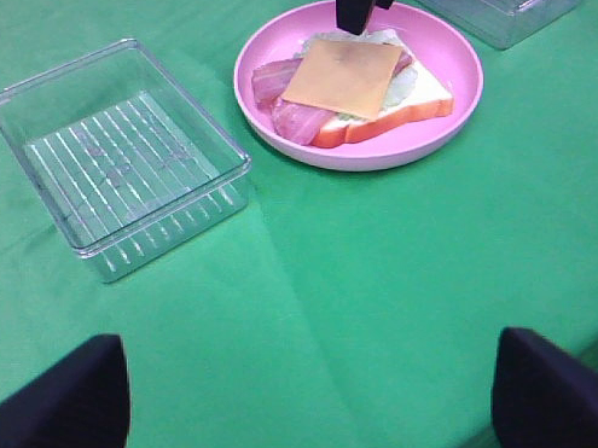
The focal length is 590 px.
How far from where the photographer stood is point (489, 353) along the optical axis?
0.381 metres

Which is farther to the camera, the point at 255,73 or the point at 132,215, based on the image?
the point at 255,73

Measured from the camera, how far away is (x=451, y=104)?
0.497 meters

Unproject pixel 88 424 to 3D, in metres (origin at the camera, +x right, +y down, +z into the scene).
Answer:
(-0.035, 0.034, 0.102)

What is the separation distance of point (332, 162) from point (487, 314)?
0.160 metres

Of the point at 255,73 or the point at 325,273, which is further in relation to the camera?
the point at 255,73

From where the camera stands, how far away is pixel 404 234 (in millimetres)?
440

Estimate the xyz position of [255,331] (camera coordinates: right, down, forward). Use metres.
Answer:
(-0.029, 0.071, 0.397)

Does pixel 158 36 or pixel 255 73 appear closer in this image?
pixel 255 73

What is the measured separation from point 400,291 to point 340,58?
21.9 cm

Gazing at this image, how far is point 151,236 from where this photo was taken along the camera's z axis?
41.9 centimetres

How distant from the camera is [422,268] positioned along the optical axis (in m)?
0.421

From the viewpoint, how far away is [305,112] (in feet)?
1.598

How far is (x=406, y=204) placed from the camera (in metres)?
0.457

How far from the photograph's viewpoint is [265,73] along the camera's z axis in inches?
20.31

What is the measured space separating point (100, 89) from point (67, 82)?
30mm

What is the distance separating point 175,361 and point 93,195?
6.50 inches

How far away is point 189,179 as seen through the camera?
1.579 ft

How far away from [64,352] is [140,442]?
0.084 meters

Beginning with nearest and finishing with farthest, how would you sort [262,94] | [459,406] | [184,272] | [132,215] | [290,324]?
[459,406], [290,324], [184,272], [132,215], [262,94]

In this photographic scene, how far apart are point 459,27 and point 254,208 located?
11.72 inches

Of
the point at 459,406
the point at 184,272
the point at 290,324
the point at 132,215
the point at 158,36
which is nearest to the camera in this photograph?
the point at 459,406

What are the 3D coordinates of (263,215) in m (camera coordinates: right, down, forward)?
(-0.027, -0.007, 0.456)
